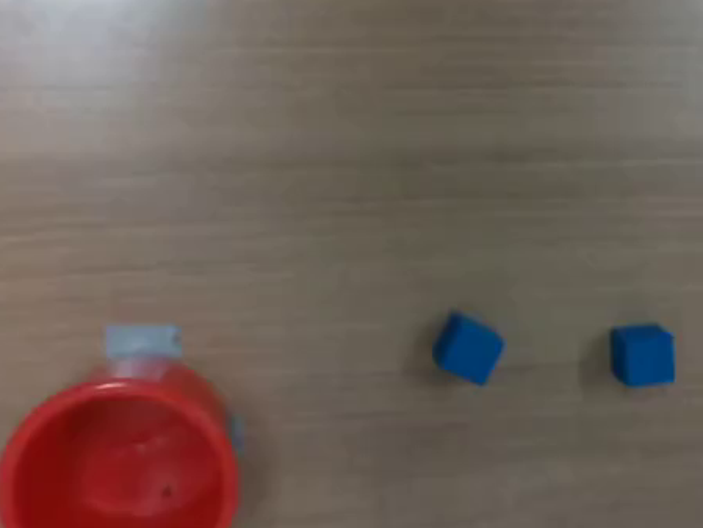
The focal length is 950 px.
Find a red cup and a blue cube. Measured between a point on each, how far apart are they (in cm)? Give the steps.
Red cup: pixel (118, 473), depth ≈ 46.6 cm
Blue cube: pixel (468, 348), depth ≈ 46.8 cm
Gap across the image ≈ 18.0 cm
Depth gap = 46.8 - 46.6 = 0.2 cm
Straight-line distance = √(gap across the image² + depth gap²) = √(18.0² + 0.2²) = 18.0 cm
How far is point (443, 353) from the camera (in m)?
0.470
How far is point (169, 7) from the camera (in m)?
0.441
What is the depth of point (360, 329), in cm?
48.4
